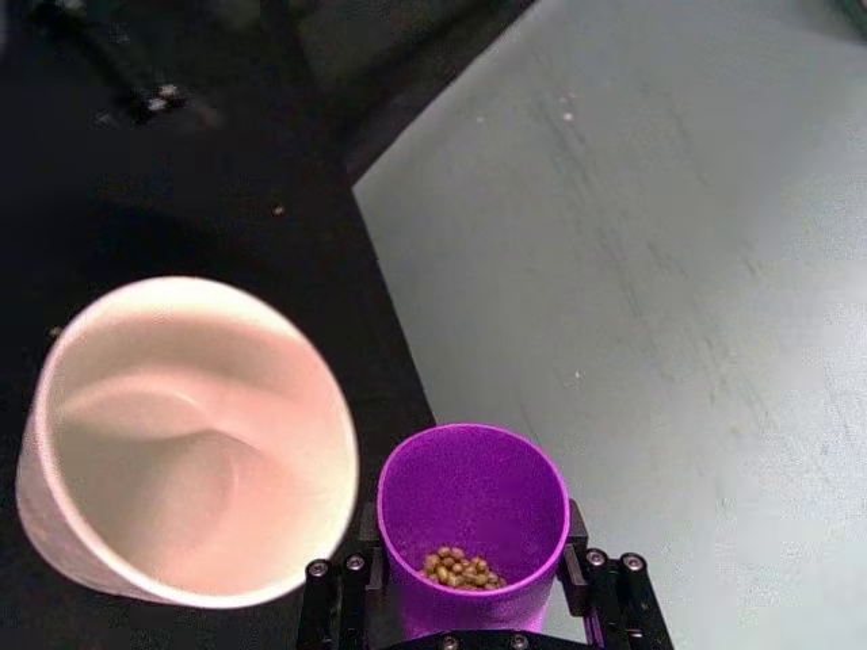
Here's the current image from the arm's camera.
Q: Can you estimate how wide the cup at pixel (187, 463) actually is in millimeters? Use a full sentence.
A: The width of the cup at pixel (187, 463) is 132 millimeters.
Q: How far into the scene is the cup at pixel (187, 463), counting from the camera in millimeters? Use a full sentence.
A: The cup at pixel (187, 463) has a depth from the camera of 259 millimeters.
